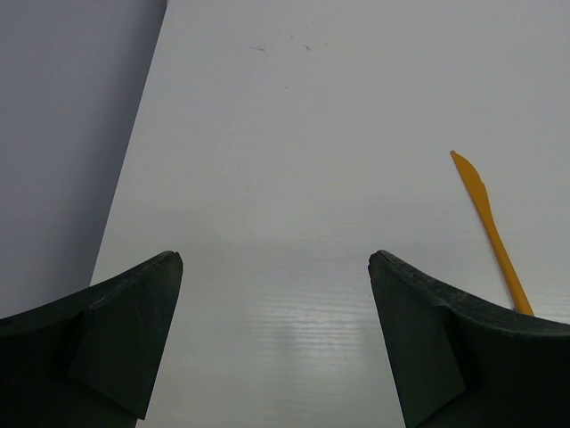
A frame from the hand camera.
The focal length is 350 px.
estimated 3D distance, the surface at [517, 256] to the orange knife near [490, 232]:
2.5 cm.
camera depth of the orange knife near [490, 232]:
26.2 cm.
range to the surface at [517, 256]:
25.3 cm.
